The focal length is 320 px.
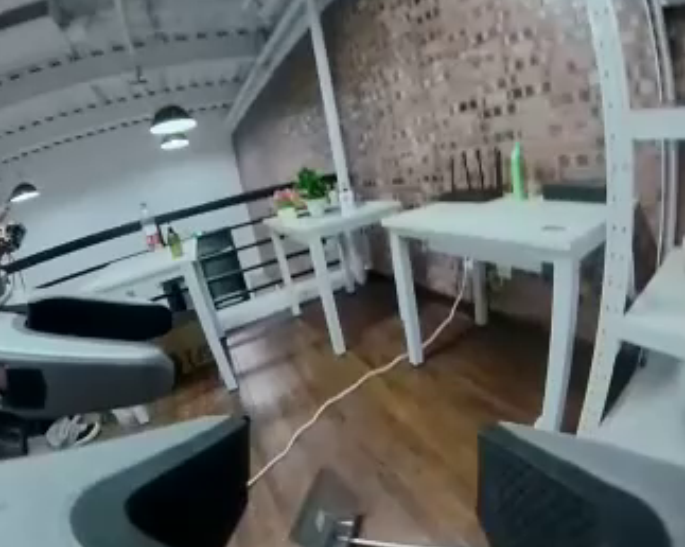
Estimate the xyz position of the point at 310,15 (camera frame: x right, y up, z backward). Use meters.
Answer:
(-0.281, 1.983, -2.067)

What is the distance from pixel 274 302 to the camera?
2.56m

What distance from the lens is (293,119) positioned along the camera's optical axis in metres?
3.32

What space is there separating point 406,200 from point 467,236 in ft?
4.03

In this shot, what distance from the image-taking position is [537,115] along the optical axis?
1118 mm

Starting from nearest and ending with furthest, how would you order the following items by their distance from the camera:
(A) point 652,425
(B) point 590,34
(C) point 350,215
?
(A) point 652,425
(B) point 590,34
(C) point 350,215

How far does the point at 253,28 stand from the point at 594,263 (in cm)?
411.6

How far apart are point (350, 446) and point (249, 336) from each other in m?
1.32

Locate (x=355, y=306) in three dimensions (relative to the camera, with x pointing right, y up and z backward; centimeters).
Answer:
(9.4, -24.7, -236.6)

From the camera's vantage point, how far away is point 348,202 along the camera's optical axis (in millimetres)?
1645

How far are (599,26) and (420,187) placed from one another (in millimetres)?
1545

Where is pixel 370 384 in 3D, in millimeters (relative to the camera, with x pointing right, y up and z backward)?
(128, -540, -1493)

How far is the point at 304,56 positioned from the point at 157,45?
5.776 ft

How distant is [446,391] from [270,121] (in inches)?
156.04

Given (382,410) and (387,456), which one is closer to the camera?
(387,456)

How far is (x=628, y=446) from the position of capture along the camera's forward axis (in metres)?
0.63

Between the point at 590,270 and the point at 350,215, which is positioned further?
the point at 350,215

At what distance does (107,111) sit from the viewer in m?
4.06

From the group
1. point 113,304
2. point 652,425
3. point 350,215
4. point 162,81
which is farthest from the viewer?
point 162,81

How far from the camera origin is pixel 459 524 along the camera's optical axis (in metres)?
0.77

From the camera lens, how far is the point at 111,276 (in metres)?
1.46

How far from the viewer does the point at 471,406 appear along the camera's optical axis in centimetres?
120.1

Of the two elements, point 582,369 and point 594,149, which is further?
point 582,369
